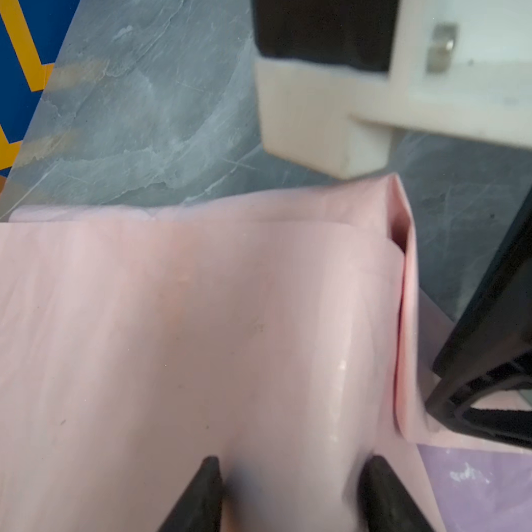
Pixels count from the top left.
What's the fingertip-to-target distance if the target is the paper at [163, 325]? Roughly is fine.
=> About 6 centimetres.
